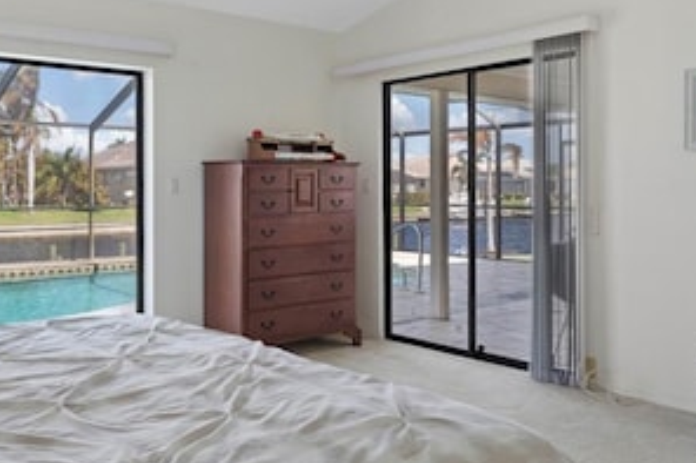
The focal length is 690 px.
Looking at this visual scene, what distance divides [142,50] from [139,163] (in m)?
0.83

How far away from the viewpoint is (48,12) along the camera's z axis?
3.94 metres

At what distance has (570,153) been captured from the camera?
4.47 metres

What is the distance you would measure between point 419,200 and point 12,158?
121 inches

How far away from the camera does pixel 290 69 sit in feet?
17.8

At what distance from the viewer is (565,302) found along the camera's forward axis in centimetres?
449

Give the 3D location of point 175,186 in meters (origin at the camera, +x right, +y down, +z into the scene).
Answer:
(-1.21, -0.31, 4.71)

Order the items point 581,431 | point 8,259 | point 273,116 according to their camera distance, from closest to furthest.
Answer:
point 581,431 → point 8,259 → point 273,116

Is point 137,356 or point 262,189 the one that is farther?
point 262,189

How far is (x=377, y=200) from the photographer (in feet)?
18.6

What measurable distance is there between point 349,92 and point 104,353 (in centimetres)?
400

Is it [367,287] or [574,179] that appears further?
[367,287]

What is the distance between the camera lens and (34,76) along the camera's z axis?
14.0ft

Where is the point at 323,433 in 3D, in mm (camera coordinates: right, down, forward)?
(-62, 419, 1496)

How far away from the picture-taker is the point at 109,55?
4.24m

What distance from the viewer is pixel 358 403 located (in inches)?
66.3

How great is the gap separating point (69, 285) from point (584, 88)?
3686 millimetres

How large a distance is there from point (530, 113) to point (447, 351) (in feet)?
5.72

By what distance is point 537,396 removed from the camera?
169 inches

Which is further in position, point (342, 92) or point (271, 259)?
point (342, 92)

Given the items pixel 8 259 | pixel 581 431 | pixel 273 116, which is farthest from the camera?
pixel 273 116

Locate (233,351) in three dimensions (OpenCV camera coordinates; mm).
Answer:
(-359, 367, 2132)

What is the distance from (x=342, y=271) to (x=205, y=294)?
1032mm
